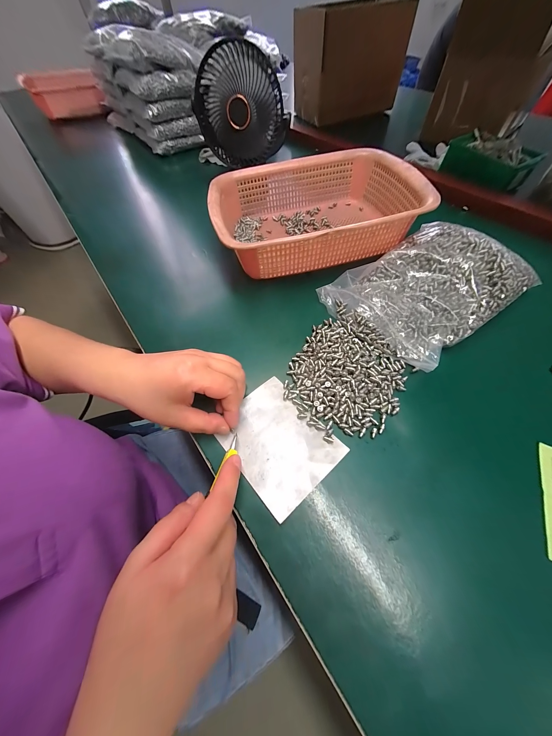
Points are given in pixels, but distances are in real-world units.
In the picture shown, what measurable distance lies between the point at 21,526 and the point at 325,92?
40.95 inches

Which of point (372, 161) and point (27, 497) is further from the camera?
point (372, 161)

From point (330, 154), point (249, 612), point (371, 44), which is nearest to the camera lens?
point (249, 612)

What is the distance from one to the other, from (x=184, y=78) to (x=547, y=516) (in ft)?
3.246

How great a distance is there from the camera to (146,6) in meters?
0.829

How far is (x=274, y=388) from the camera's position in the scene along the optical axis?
259mm

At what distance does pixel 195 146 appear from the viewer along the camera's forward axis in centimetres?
63.9

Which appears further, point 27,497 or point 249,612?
point 249,612

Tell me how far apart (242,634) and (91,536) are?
0.256 meters

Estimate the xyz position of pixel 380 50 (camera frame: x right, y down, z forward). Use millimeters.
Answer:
(261, -796, 585)

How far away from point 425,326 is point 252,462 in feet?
0.836

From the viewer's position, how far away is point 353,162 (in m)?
0.404

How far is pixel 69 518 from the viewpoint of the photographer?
0.558ft

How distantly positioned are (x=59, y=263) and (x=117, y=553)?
94.96 inches

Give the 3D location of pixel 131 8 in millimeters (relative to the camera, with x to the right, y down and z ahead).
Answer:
(-511, -1273, 826)

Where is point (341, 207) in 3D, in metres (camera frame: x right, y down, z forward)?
(0.123, -0.303, 0.441)

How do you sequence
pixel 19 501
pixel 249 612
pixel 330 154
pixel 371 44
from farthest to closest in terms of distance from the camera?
1. pixel 371 44
2. pixel 330 154
3. pixel 249 612
4. pixel 19 501

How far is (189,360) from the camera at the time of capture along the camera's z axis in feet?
0.664

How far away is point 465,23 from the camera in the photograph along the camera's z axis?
0.465 metres

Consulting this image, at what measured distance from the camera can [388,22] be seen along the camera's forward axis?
55.4 centimetres

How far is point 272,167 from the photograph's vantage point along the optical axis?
1.286 ft

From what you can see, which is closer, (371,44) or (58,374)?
(58,374)

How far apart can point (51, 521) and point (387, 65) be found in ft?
3.574
